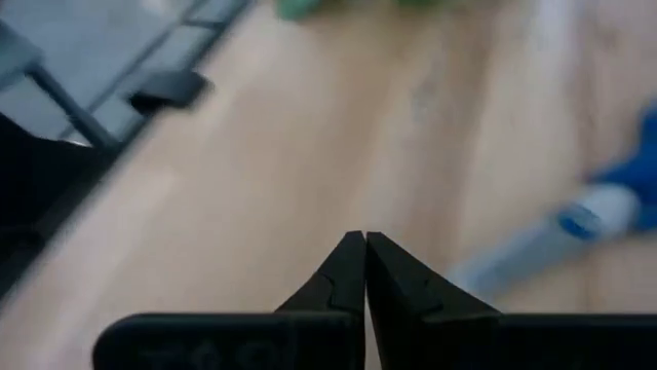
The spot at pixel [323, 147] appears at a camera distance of 0.166 m.
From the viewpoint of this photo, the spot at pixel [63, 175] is 0.195 m away.
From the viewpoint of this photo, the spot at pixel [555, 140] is 0.141 m away.
